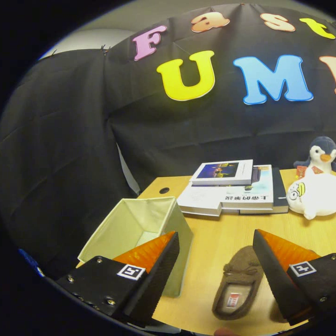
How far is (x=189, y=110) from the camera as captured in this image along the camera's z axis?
0.75m

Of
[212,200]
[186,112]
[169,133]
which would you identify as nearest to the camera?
[212,200]

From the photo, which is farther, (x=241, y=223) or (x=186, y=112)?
(x=186, y=112)

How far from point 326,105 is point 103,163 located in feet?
4.30

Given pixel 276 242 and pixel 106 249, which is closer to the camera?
pixel 276 242

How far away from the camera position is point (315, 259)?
0.136ft

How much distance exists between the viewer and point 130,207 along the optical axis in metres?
0.45

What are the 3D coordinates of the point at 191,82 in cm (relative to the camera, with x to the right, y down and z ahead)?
(8.3, -50.5, 67.2)

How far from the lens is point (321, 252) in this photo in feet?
0.53

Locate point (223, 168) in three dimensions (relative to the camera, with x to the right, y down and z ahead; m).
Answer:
(0.215, 0.005, 0.571)

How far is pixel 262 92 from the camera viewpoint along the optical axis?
1.702 feet

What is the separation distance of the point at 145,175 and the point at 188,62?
88.5 centimetres

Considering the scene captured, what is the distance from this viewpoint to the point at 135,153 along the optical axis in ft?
3.47

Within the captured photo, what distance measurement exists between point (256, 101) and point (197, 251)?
2.400ft

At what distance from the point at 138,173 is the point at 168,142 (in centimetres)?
39.8

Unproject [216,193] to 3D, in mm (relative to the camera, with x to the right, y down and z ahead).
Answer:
(155, 97, 471)

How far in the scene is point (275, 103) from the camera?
0.51 m

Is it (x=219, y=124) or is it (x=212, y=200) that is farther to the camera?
(x=219, y=124)

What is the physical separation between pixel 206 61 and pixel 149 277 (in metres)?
0.87

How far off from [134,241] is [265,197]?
0.45 meters

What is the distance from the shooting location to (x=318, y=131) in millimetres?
432

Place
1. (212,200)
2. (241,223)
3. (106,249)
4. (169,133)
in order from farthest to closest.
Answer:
1. (169,133)
2. (212,200)
3. (241,223)
4. (106,249)

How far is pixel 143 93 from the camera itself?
82.1 centimetres
